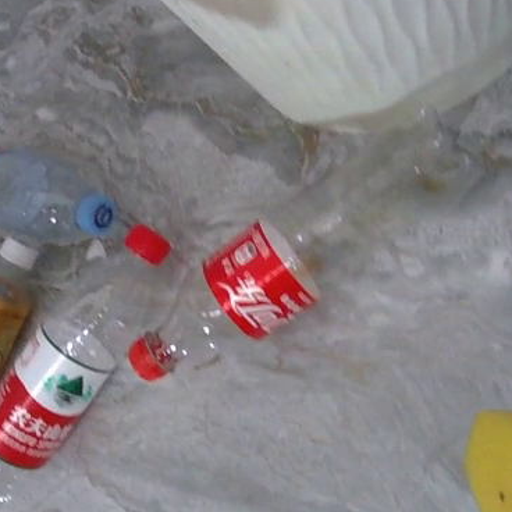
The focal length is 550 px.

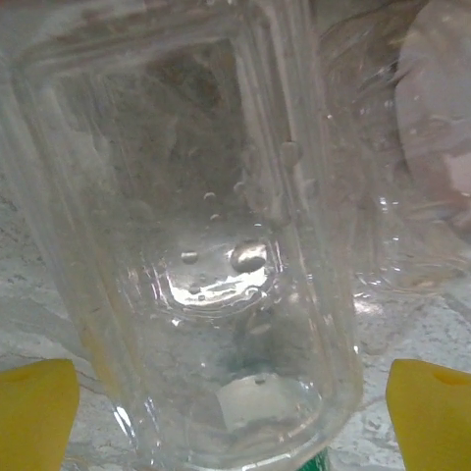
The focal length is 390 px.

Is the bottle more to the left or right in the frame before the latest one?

left

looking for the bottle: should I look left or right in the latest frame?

left

